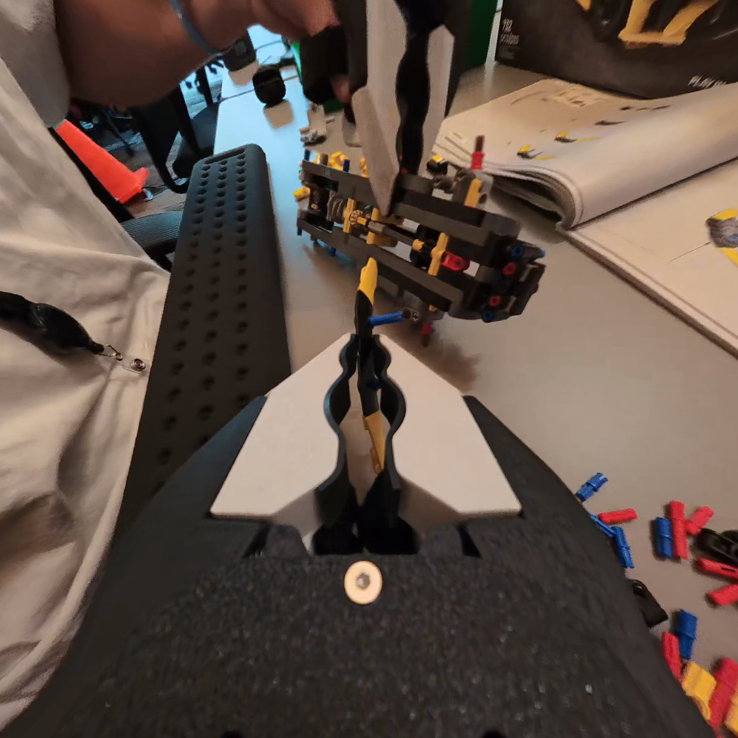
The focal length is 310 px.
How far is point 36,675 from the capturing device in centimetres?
16.9

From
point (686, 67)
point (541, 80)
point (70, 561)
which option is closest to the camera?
point (70, 561)

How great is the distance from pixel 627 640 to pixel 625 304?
22.4 centimetres

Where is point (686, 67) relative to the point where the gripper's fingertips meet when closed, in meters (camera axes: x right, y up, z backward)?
(0.309, 0.277, -0.148)

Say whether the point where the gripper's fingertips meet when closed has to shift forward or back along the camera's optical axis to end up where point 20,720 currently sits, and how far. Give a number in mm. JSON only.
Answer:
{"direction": "back", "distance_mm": 112}

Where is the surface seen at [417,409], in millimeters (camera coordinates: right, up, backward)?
(14, -12, -90)

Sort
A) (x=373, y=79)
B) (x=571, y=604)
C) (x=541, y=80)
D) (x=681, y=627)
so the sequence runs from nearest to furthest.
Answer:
(x=571, y=604) → (x=681, y=627) → (x=373, y=79) → (x=541, y=80)

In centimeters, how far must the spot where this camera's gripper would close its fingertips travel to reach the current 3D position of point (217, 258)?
20.6

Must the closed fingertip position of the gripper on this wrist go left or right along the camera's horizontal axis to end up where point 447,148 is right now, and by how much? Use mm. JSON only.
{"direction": "right", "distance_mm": 91}

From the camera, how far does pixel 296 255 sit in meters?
0.300

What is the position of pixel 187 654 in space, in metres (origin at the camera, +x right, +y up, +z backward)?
(-0.025, -0.039, -0.042)

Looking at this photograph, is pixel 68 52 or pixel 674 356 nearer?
pixel 674 356

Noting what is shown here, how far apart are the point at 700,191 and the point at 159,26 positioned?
45.3 cm

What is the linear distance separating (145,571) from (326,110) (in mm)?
607

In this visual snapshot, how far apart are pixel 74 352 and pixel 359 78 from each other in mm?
254

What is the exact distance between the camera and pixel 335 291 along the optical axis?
262 mm

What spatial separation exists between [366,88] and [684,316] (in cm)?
23.2

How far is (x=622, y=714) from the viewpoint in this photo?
0.038 meters

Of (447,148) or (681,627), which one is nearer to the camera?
(681,627)

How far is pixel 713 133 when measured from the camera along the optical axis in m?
0.237

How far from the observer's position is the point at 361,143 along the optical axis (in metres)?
0.185

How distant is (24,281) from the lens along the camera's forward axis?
0.205 metres

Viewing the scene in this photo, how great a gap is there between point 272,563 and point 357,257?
0.211 m

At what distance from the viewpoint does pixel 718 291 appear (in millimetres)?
195

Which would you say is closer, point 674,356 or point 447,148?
point 674,356

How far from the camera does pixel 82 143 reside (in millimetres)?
1914

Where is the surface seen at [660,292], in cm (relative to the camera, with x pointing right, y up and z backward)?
(19.1, 5.0, -20.2)
